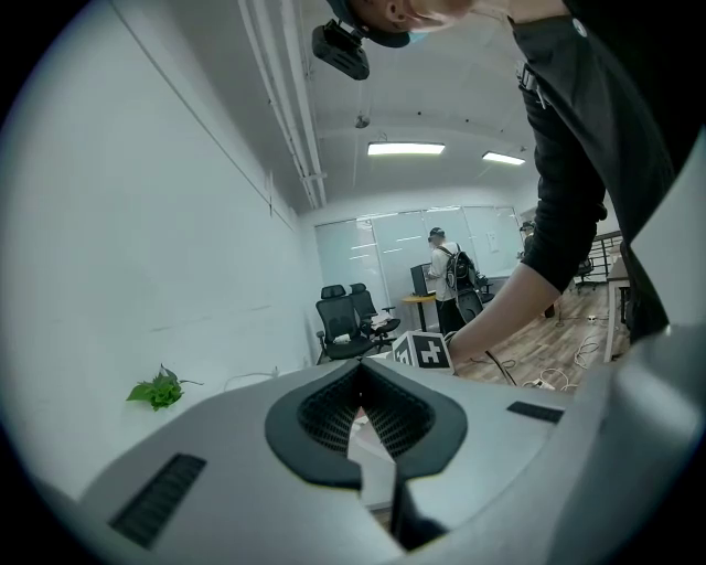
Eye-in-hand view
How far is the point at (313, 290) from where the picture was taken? 289 centimeters
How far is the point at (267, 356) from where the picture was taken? 105 centimeters
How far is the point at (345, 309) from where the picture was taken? 225 centimeters
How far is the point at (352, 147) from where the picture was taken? 241 centimeters
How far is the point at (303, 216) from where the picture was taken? 296 centimeters
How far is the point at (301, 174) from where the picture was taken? 196 centimeters
